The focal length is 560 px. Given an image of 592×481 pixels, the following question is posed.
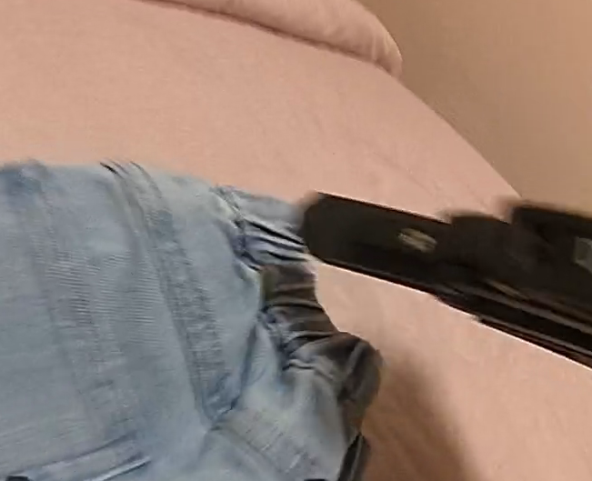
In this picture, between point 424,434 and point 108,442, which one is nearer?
point 108,442

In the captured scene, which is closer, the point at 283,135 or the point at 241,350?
the point at 241,350

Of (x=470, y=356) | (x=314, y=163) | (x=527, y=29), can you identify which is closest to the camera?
(x=470, y=356)

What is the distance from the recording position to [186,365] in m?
0.15

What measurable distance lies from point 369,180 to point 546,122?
31.68 inches

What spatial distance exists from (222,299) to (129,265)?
1.17 inches

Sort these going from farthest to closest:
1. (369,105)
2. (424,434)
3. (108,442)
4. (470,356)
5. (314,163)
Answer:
(369,105) > (314,163) > (470,356) > (424,434) > (108,442)

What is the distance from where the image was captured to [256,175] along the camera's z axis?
34.7 centimetres

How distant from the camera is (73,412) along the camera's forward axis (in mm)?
131

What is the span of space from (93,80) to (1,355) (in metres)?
0.26

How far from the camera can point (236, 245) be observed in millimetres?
176

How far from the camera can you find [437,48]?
3.943 ft

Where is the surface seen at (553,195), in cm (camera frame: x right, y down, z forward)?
(53.2, -11.2, 107.8)

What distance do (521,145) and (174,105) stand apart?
3.059ft

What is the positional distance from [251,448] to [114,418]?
1.65 inches

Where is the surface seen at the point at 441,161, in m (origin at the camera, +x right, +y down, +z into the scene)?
(0.166, -0.093, 0.624)

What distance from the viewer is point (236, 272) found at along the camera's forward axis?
6.78 inches

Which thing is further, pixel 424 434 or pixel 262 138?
pixel 262 138

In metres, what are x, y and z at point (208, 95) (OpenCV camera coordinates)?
(-0.061, -0.110, 0.413)

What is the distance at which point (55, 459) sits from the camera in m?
0.12

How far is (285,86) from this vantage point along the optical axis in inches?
20.41

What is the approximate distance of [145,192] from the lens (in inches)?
6.38

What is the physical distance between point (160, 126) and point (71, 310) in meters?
0.22
